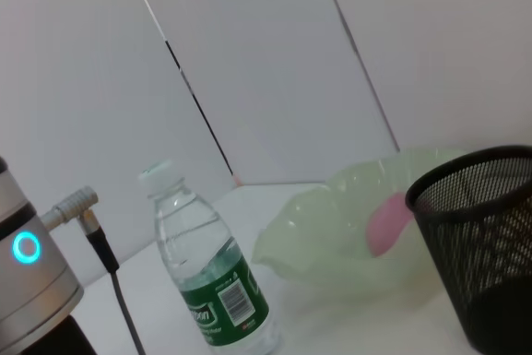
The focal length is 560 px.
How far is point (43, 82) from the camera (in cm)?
84.3
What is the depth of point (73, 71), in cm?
86.6
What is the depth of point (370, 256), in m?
0.505
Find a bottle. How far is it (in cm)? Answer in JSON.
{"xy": [205, 263], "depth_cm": 43.2}
